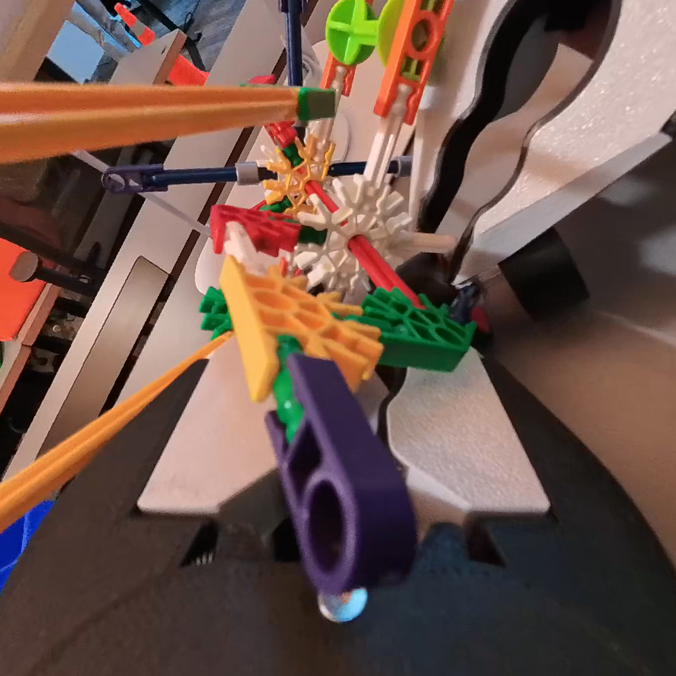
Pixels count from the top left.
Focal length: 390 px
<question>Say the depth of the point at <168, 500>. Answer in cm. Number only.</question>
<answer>6.6</answer>
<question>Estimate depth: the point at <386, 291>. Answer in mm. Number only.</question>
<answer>94</answer>
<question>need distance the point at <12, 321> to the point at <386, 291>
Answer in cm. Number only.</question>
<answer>172.3</answer>
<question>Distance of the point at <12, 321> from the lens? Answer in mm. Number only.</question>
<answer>1389</answer>
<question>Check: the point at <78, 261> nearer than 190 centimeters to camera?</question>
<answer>Yep</answer>
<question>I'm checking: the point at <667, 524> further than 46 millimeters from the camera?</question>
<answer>Yep</answer>
